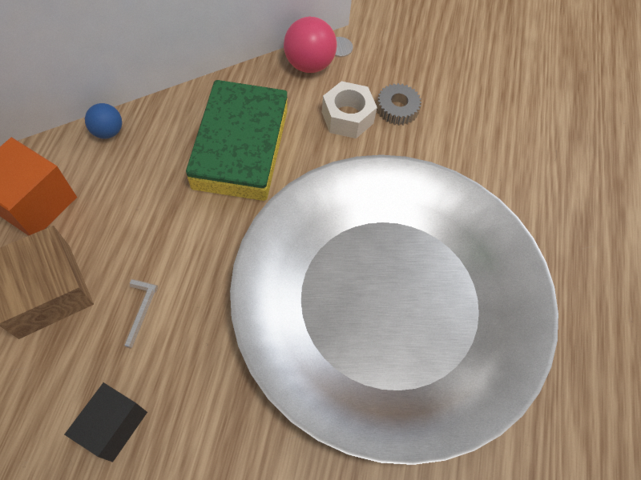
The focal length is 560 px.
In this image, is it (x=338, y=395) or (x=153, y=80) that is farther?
(x=153, y=80)

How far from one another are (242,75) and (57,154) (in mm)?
164

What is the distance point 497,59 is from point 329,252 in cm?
25.2

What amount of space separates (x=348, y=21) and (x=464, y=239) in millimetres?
239

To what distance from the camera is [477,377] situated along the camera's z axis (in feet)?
1.187

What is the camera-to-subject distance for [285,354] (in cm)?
35.9

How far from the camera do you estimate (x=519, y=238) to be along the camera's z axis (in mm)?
395

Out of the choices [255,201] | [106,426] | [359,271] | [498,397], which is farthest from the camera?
[255,201]

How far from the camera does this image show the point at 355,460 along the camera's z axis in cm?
34.3

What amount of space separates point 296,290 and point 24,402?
0.185 metres

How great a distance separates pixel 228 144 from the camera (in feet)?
1.368

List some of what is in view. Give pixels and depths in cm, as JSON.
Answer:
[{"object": "gear", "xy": [402, 98], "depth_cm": 47.0}, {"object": "ball", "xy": [103, 121], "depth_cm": 42.2}, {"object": "block", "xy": [106, 423], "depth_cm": 31.7}, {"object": "hex key", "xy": [141, 310], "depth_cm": 37.5}]

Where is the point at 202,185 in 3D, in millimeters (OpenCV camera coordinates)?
(-88, -41, 415)

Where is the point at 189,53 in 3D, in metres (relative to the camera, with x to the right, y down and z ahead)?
(-0.106, -0.151, 0.450)

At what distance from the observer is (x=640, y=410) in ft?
1.203

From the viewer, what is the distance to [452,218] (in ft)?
1.356

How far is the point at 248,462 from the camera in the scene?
340mm

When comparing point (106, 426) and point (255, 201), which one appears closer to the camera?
point (106, 426)
